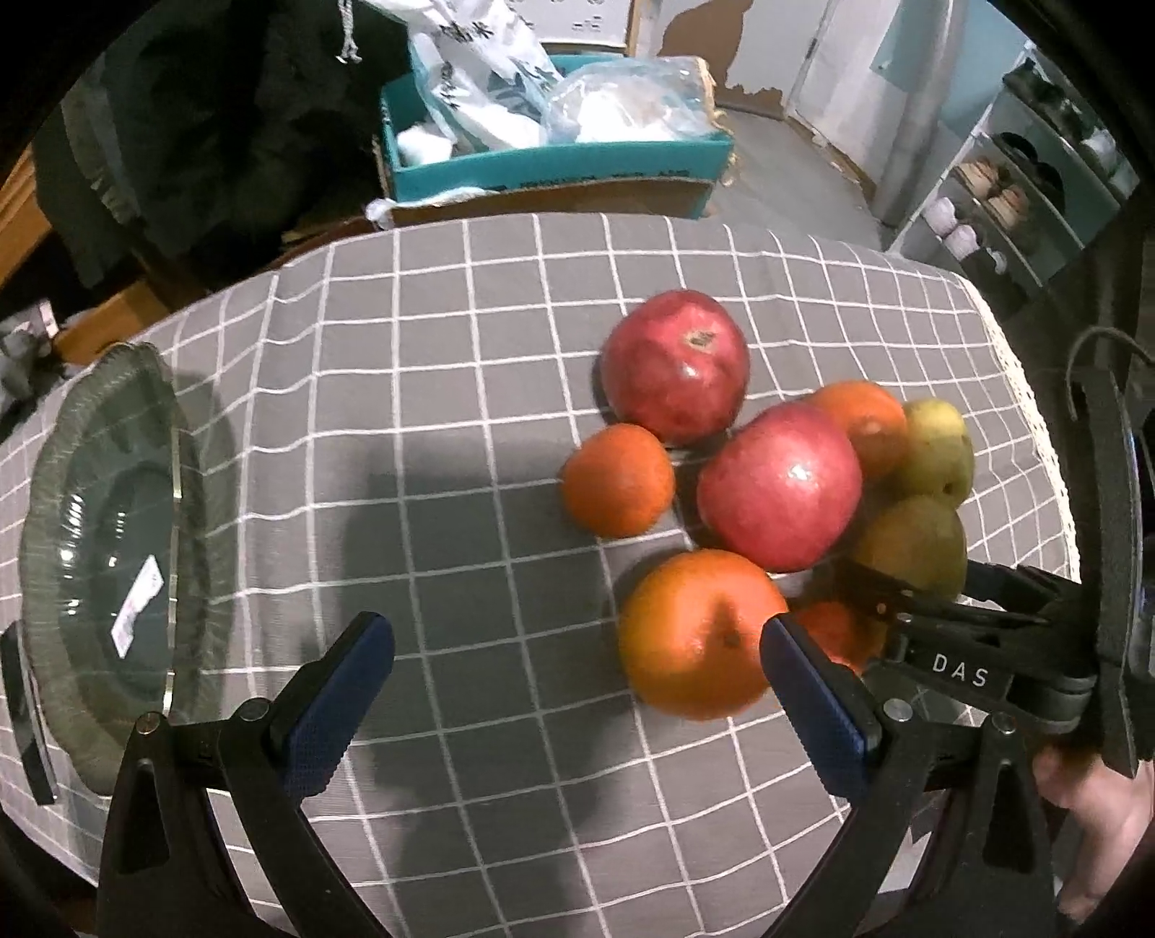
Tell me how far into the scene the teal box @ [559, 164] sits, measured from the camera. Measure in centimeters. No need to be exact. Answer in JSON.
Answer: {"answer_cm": 32}
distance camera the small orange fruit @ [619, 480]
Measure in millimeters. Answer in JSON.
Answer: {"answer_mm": 163}
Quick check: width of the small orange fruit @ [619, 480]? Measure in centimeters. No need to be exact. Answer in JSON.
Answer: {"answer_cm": 4}
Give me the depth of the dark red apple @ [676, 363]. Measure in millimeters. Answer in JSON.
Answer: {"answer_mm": 162}
